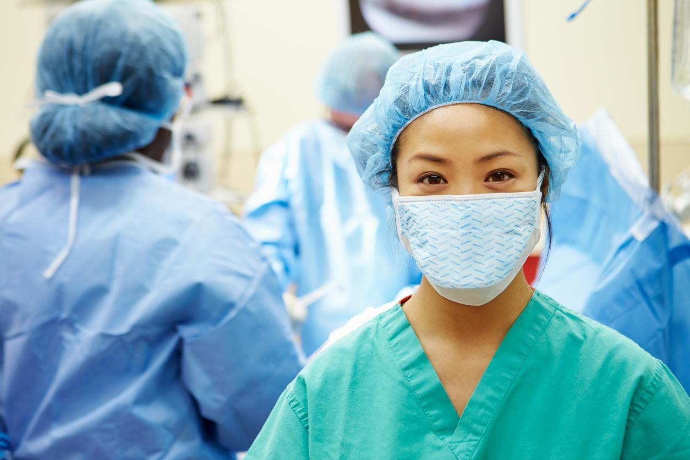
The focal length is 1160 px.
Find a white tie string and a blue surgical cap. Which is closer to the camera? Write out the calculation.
White tie string: at (72, 221), depth ≈ 162.7 cm
Blue surgical cap: at (463, 85), depth ≈ 134.7 cm
Comparison: 134.7 < 162.7
Closer to the camera: blue surgical cap
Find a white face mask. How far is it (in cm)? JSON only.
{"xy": [470, 239], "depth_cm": 133.2}
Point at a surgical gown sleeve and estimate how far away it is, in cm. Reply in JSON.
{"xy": [234, 334], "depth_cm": 162.4}
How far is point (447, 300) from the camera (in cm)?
138.5
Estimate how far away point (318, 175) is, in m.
2.346
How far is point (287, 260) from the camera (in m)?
2.272
